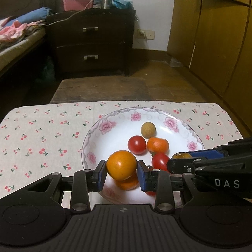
Question: How far away from the viewer does the spot at pixel [94, 134] sit?
Answer: 221mm.

Question: Can you tell how far the white floral plate near [116, 124] is from the camera?
Answer: 252mm.

Question: which is deeper the spot at pixel [161, 148] or the round orange fruit near [121, 165]
Answer: The spot at pixel [161, 148].

Question: depth from camera for the spot at pixel [64, 123]
Answer: 274mm.

